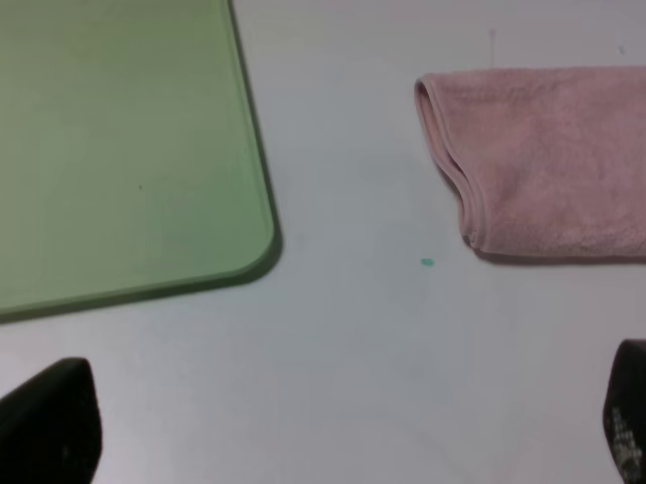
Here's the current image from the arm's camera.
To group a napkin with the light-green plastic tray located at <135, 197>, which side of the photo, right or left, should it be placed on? left
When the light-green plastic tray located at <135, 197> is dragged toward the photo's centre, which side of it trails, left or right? left
